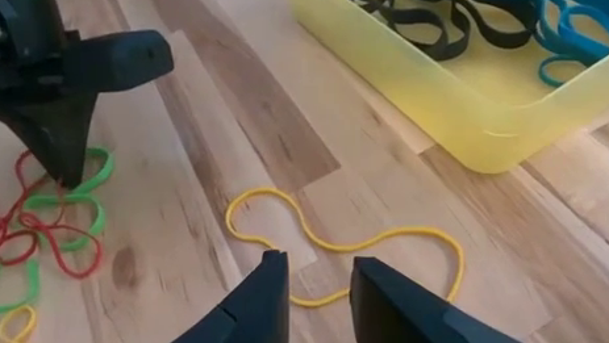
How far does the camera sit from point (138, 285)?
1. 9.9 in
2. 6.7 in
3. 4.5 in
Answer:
1. 9.9 in
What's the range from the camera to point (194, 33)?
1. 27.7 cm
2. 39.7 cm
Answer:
2. 39.7 cm
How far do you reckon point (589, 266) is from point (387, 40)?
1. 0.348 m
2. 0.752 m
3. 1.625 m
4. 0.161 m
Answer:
4. 0.161 m
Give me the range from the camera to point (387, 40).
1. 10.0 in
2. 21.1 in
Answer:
1. 10.0 in
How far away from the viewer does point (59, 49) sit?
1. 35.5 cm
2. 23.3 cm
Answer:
2. 23.3 cm
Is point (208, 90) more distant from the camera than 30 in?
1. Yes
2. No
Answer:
2. No
